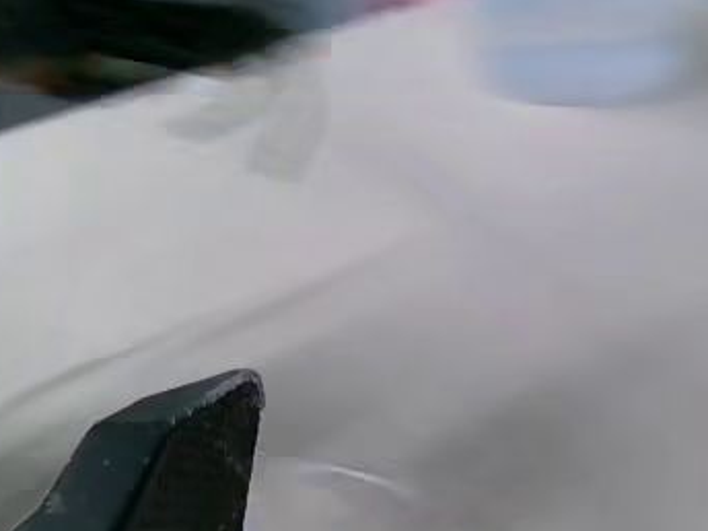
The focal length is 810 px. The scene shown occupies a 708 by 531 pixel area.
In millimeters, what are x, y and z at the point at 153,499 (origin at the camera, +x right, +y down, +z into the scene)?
(-17, 20, 69)

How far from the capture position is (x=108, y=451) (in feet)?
0.24

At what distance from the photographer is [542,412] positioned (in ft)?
1.18

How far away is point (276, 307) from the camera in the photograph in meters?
0.46

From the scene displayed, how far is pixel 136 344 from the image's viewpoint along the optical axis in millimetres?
455

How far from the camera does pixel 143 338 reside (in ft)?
1.51

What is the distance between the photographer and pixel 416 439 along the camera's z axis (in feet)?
1.18

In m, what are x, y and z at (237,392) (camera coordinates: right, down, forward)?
(-0.013, 0.015, 0.096)

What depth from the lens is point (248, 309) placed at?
0.46m

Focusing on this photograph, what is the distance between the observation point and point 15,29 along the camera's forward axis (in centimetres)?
26.4

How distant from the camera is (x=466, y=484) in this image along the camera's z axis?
0.33m

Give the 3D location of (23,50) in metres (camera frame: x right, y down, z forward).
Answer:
(-0.100, -0.065, 0.265)
